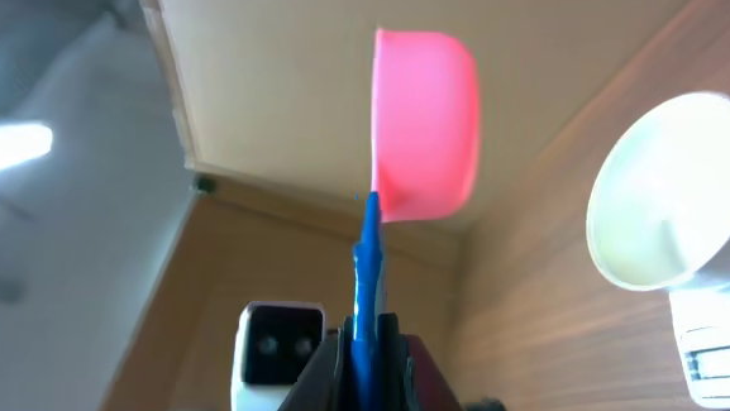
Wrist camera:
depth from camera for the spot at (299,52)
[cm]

About 73.3 cm

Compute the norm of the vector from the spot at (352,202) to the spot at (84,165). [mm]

About 1778 mm

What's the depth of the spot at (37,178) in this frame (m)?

About 2.104 m

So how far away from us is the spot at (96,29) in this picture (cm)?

About 219.2 cm

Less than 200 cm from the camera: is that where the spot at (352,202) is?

Yes

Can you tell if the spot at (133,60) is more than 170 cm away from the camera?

Yes

